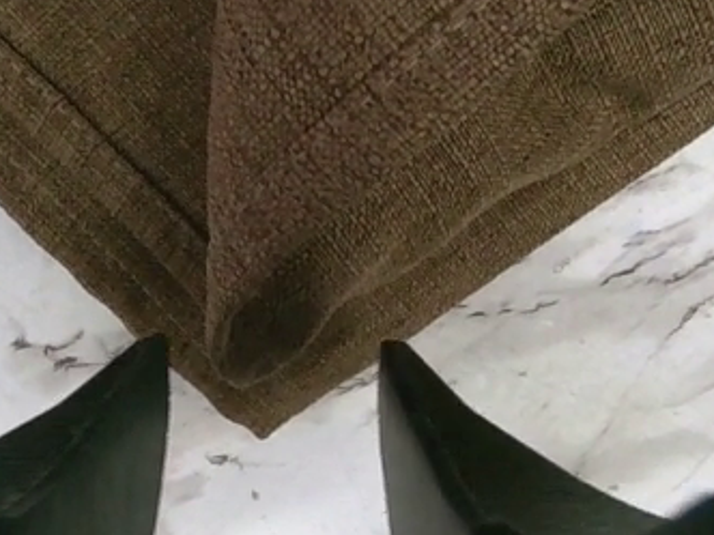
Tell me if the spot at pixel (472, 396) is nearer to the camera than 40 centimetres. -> Yes.
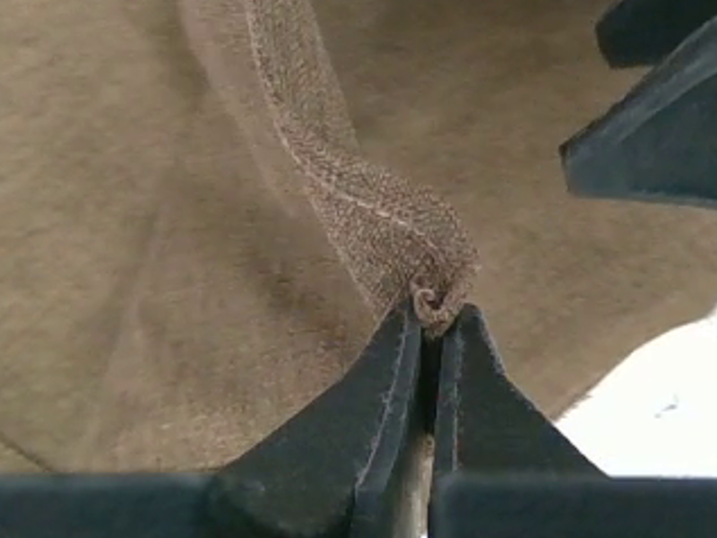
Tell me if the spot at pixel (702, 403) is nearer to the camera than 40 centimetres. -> Yes.
